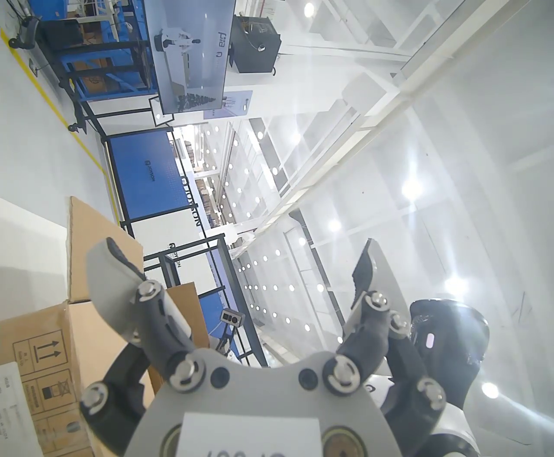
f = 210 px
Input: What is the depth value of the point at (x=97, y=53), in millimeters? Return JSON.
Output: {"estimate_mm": 1901}
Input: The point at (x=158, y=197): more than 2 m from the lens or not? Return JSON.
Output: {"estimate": true}
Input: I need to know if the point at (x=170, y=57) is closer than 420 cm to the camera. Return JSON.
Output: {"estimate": true}
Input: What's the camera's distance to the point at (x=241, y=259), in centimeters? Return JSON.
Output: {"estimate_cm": 858}
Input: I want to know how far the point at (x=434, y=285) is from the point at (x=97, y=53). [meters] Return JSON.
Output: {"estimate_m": 6.31}
